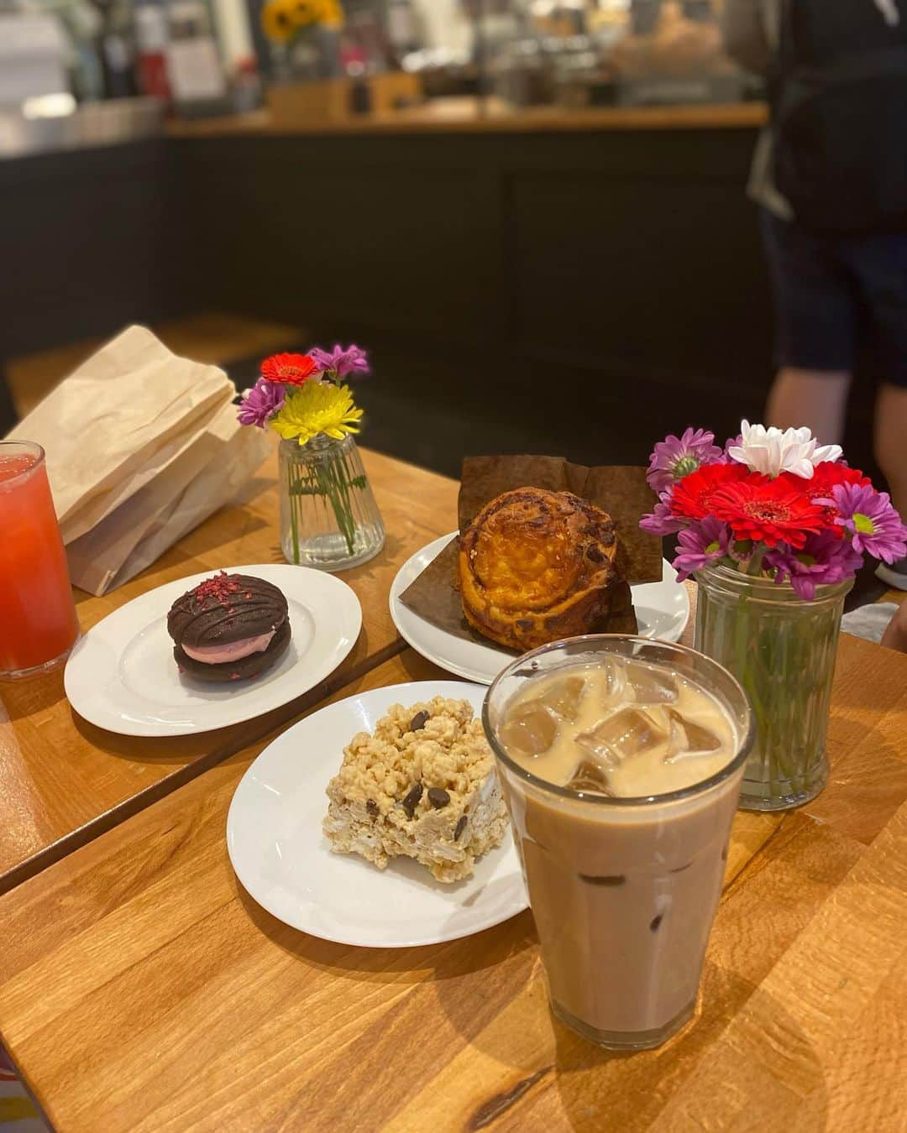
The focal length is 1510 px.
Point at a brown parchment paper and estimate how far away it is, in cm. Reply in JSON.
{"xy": [553, 478], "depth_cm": 84.2}
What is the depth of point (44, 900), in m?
0.658
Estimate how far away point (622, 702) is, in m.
0.588
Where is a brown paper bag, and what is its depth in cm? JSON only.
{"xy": [139, 453], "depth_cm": 90.5}
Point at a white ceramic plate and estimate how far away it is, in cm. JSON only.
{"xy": [352, 880], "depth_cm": 64.6}
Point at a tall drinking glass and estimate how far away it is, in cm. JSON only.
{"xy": [619, 838], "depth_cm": 53.9}
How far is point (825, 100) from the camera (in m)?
1.242
